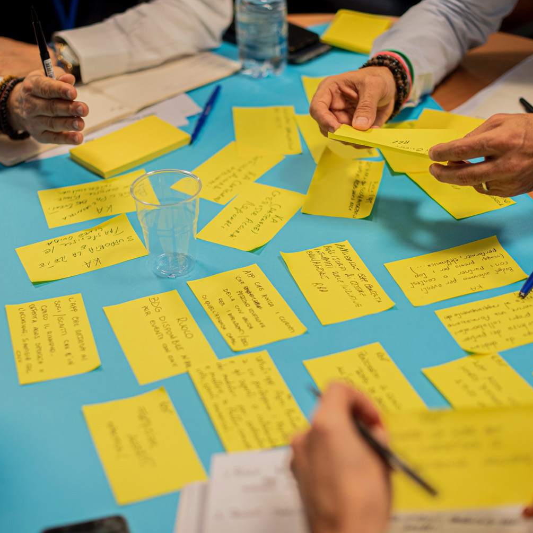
| depth reading for the scattered paper at (511,320) | 24.8 inches. |
| the spot at pixel (444,356) camera distance | 23.7 inches. |
| point-to-point distance the clear plastic cup at (168,219)–the black beaded bracelet at (398,76) | 15.6 inches. |
